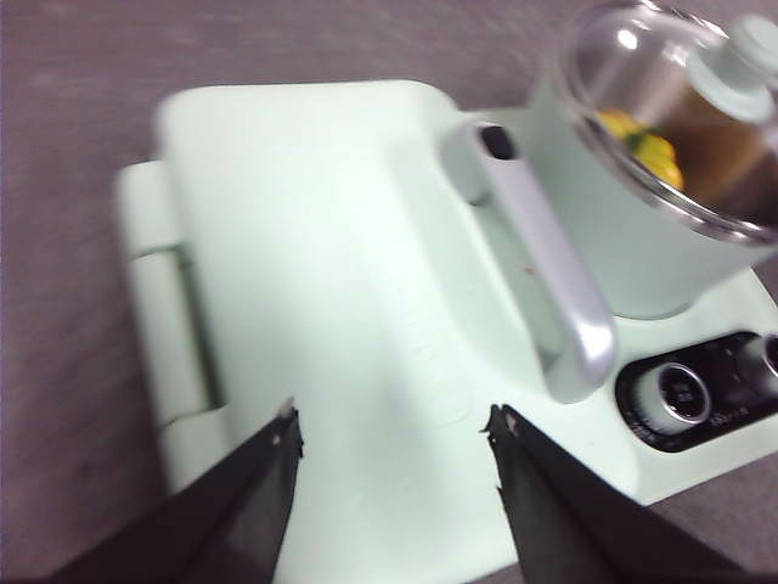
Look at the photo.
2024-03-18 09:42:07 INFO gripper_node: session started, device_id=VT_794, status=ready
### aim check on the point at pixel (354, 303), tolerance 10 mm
nope

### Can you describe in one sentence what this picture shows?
A pale green countertop cooking appliance with a closed, handled lid, a pot with a glass lid and control knobs sits on a dark surface, with two black gripper fingers in the foreground.

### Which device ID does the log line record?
The log line records the device ID VT_794.

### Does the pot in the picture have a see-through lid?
Yes, the pot has a see-through lid.

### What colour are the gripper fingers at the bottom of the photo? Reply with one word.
Black

